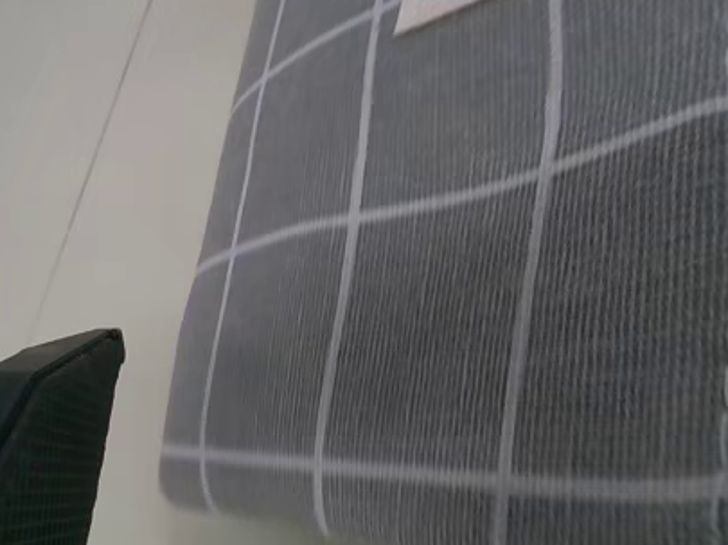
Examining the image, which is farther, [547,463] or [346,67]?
[346,67]

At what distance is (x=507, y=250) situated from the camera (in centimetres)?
8.4

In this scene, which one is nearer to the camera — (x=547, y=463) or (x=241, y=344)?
(x=547, y=463)

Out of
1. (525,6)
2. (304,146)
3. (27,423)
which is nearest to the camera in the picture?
(27,423)

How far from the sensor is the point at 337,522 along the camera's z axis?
9.7 cm

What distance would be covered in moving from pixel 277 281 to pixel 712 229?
70mm

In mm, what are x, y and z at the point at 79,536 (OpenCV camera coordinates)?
(-33, 31, 79)

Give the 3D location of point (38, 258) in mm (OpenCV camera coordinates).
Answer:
(-125, -6, 261)

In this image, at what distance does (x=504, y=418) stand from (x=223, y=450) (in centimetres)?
5.9

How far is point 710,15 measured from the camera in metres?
0.075

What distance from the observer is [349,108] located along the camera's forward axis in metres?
0.118

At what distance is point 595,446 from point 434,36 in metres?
0.066

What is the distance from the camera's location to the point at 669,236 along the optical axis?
7.0 cm

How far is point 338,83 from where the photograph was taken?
0.124m

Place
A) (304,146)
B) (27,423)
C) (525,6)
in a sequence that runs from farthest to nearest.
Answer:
(304,146) > (525,6) > (27,423)

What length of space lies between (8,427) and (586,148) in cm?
6.7

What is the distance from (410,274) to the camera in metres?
0.096

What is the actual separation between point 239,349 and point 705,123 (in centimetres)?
8.0

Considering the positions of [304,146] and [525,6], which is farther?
[304,146]

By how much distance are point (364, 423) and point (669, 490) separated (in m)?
0.041

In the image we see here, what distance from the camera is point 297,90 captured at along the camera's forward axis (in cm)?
13.4

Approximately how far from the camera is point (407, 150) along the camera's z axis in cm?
10.4

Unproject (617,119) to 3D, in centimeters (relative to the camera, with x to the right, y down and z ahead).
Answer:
(2.7, -1.6, 7.9)
